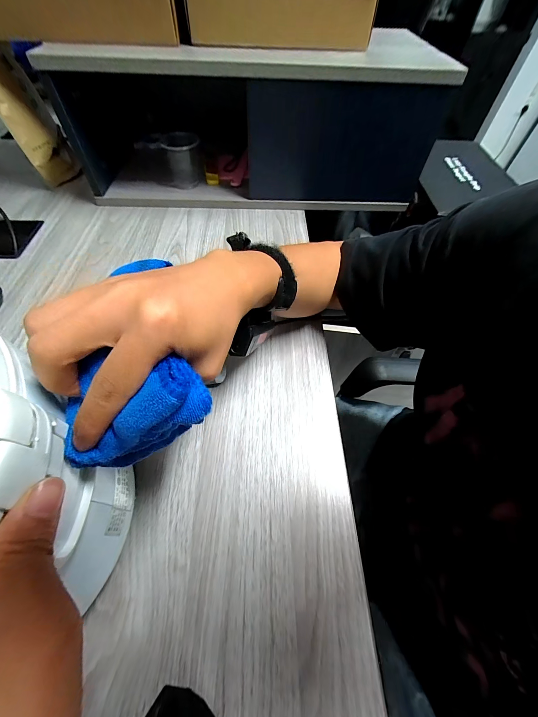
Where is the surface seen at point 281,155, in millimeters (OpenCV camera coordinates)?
(23, -374, 511)

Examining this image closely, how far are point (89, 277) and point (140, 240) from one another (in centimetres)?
11.0

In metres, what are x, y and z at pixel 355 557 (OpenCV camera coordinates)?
(0.075, 0.173, 0.241)

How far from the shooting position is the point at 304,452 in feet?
0.953

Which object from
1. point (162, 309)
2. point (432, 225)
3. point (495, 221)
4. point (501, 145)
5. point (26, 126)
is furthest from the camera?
point (501, 145)

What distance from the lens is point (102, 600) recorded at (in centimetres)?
22.2

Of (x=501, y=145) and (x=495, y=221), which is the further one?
(x=501, y=145)

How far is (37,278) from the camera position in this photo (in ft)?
1.365

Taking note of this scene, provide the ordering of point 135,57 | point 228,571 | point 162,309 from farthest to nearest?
point 135,57, point 228,571, point 162,309

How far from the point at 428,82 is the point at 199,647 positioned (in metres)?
0.691

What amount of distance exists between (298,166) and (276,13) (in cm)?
21.2

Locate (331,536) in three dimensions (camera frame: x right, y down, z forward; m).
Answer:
(0.056, 0.160, 0.250)

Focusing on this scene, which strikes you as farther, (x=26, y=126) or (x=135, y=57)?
(x=26, y=126)

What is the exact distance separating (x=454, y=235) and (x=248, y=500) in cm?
29.4

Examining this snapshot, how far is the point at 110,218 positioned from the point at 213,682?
624 mm

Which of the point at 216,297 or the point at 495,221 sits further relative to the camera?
the point at 495,221

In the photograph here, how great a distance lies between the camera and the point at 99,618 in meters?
0.215

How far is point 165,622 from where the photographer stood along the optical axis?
215 millimetres

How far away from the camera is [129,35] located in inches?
16.48

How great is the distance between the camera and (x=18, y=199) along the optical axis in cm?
53.6

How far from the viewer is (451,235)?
231 mm

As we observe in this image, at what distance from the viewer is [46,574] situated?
0.305 feet

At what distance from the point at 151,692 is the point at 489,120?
2.625 meters
